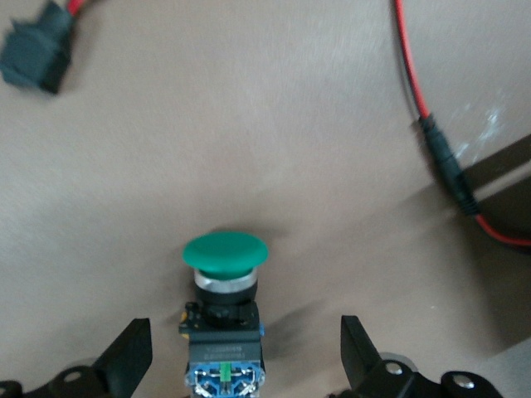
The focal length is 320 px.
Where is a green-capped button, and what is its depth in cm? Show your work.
Location: (226, 256)
Edges: (182, 255), (267, 255)
Size in pixels = 267 - 182 = 85 px
Actual size: about 3.7 cm
Distance = focal length * actual size / size in pixels = 320 * 3.7 / 85 = 13.9 cm
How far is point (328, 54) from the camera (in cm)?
15.6
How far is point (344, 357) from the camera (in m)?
0.144
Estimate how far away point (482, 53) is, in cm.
16.4
